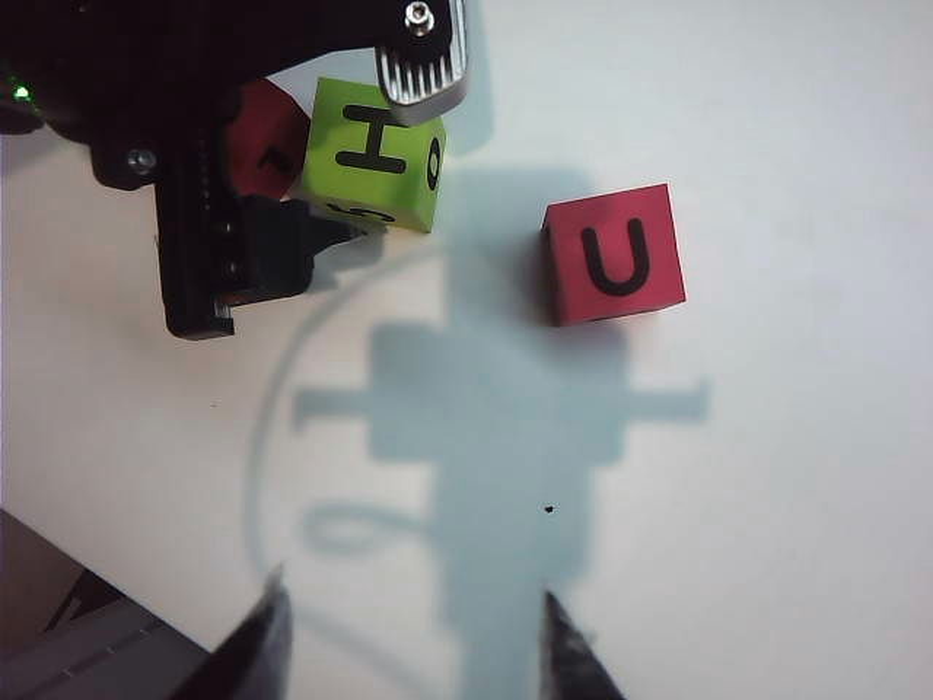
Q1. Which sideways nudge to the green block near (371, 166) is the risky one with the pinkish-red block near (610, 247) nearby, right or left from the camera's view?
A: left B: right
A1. B

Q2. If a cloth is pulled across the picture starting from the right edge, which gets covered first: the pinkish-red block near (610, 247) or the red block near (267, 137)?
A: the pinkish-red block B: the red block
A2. A

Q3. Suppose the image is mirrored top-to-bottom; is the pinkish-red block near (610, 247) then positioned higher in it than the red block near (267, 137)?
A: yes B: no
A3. A

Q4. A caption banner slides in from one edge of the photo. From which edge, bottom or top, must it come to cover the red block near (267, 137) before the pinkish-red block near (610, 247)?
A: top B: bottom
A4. A

